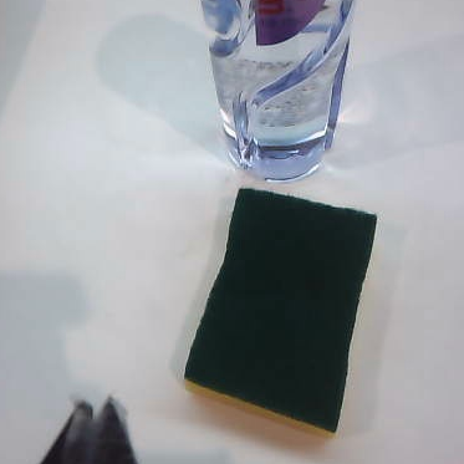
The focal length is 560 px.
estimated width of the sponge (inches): 2.6
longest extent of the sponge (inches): 3.9
